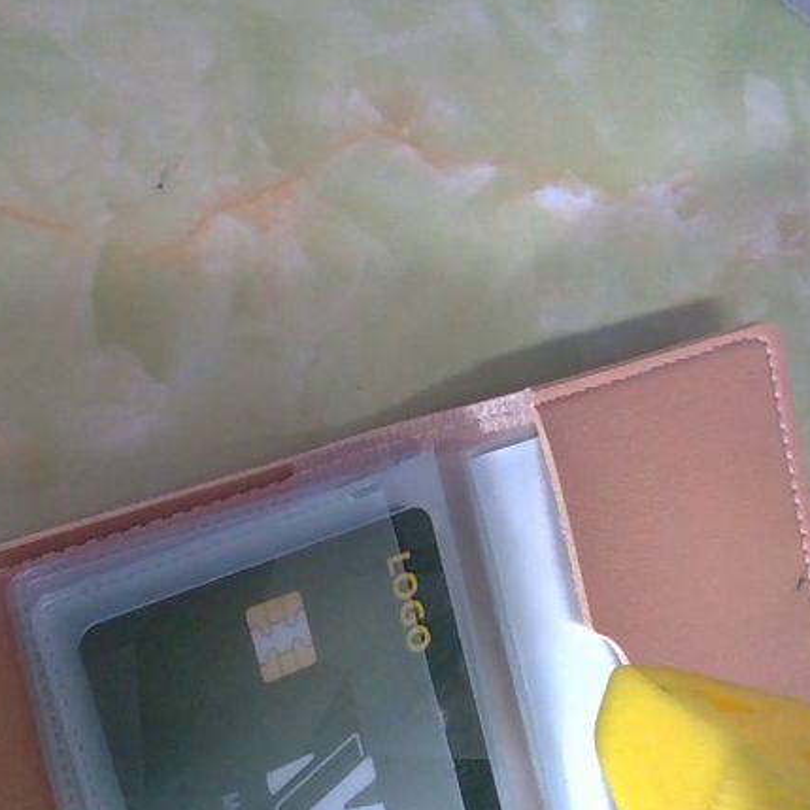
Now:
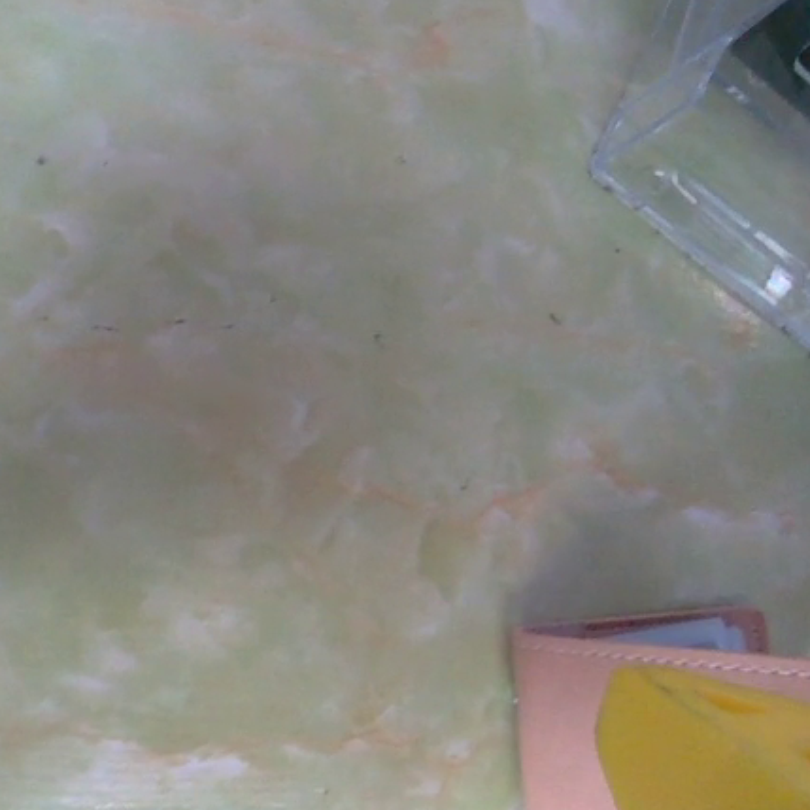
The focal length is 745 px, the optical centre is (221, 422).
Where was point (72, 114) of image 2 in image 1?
out of view
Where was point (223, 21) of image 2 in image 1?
out of view
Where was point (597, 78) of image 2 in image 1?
out of view
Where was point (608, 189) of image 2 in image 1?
out of view
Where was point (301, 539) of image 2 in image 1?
out of view
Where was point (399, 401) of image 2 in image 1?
[11, 42]
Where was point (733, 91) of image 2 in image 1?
out of view
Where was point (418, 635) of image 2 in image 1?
[114, 443]
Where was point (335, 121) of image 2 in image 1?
out of view
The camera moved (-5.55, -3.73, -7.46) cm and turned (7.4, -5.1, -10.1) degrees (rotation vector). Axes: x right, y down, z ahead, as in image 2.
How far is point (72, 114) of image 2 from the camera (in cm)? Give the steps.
Match in image 1: out of view, so can't triangulate
Estimated depth ≈ 16.9 cm
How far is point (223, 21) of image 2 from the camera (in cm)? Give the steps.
Match in image 1: out of view, so can't triangulate
Estimated depth ≈ 18.1 cm
